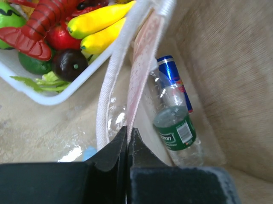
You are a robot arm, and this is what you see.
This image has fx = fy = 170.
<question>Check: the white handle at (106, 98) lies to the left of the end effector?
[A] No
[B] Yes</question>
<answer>[B]</answer>
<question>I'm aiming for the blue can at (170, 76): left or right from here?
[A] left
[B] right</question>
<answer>[B]</answer>
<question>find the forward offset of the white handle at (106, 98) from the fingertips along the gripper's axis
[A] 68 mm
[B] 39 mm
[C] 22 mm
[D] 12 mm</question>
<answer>[C]</answer>
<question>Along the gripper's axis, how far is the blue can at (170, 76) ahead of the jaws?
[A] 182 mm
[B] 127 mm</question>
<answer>[A]</answer>
